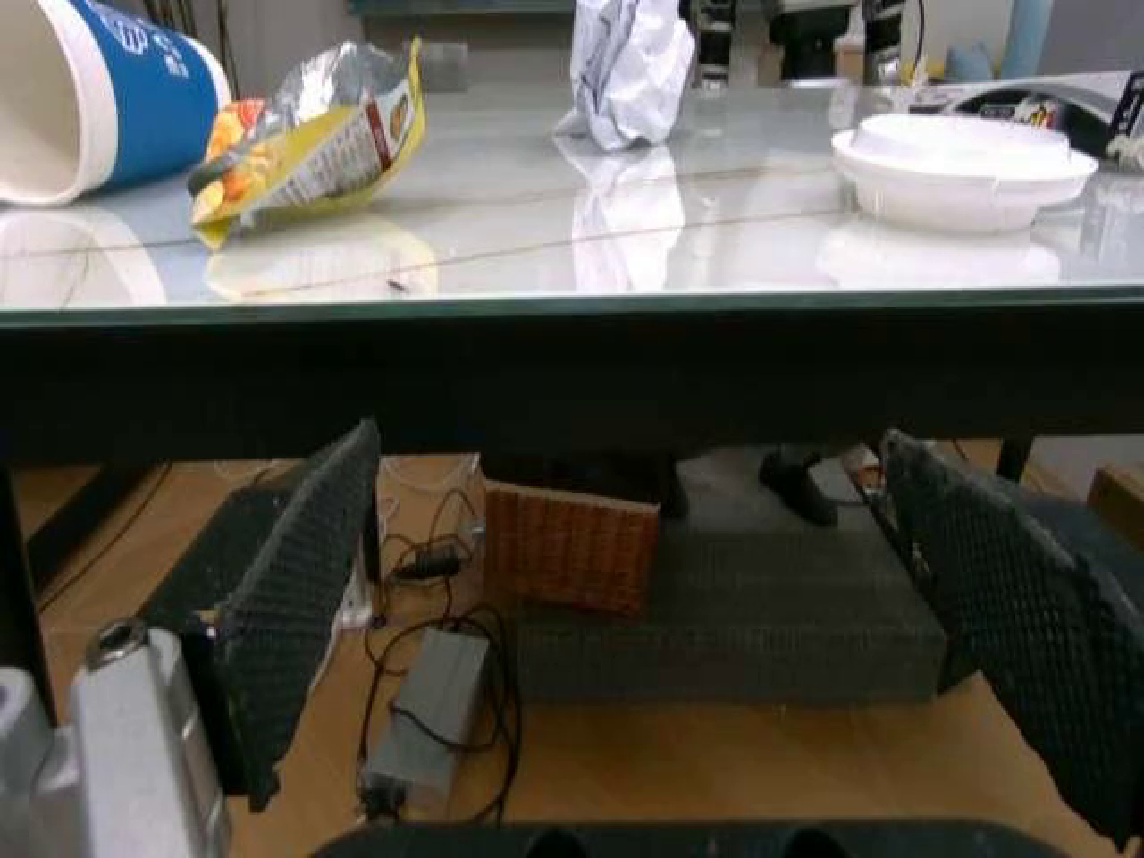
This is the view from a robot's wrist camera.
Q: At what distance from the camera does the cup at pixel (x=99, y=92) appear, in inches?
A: 10.5in
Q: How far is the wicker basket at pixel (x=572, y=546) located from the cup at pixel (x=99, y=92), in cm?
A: 82.4cm
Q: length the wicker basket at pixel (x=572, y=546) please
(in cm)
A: 29.2cm
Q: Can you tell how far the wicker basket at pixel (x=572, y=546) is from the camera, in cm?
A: 101.0cm
